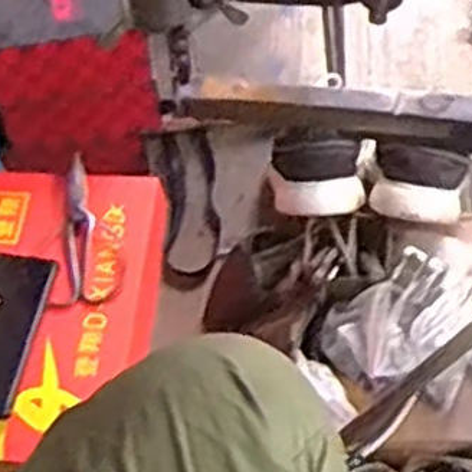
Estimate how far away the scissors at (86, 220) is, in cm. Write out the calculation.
Edges: (79, 152), (60, 308)
Physical size parallel to the image plane: about 14.7 cm
Size in the image = sqrt((79 - 60)^2 + (308 - 152)^2) = 157 px
Focal length: about 980 px
Depth = focal length * physical size / size in the image = 980 * 14.7 / 157 = 91.8 cm
